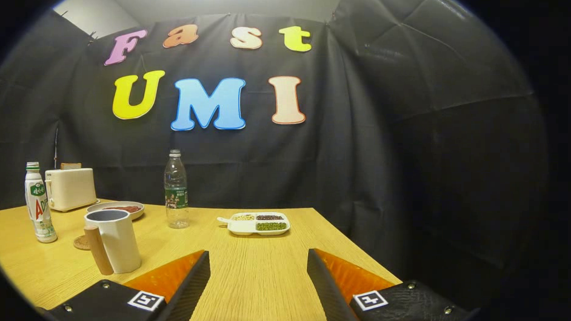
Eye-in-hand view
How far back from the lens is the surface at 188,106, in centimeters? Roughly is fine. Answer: 80 cm
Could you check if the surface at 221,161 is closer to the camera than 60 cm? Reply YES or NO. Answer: NO
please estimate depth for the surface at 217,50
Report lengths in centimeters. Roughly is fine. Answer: 83 cm
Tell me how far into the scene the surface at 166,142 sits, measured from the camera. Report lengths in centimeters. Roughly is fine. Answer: 77 cm
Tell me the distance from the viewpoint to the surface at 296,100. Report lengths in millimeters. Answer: 871 mm
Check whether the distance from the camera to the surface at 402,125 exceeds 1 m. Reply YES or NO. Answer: NO
